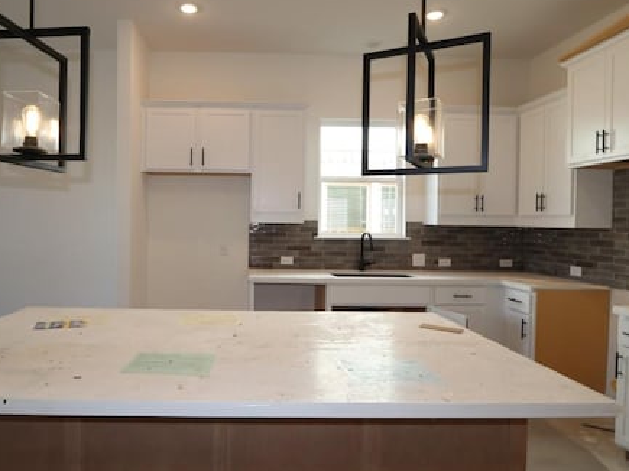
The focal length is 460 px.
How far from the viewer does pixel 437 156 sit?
1744 mm

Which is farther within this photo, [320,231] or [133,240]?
[320,231]

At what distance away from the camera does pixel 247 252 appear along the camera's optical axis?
4275 mm

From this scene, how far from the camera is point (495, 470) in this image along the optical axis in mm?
1513

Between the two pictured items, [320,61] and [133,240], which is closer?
[133,240]

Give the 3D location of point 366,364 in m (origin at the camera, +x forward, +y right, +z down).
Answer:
(1.49, 0.15, 0.40)

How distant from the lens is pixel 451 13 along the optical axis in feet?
11.4

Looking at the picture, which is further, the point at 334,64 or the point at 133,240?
the point at 334,64

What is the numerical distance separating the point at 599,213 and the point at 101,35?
4158 millimetres

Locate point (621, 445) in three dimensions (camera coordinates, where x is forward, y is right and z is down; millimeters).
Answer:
(2884, 1701, 1179)

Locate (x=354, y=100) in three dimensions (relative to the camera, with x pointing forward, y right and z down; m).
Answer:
(4.36, 0.36, -1.28)

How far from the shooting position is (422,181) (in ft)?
14.8

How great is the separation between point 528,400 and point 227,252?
330 cm

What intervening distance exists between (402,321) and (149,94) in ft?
10.4

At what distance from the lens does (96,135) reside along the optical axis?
4.05m

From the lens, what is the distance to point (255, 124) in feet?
12.7

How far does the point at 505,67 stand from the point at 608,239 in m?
1.89

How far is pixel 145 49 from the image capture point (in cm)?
386

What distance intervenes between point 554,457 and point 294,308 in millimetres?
2172

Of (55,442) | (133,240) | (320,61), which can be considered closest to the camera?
(55,442)

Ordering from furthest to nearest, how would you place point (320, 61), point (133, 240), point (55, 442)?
point (320, 61) → point (133, 240) → point (55, 442)

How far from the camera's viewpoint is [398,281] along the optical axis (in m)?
3.81

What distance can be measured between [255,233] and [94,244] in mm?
1531
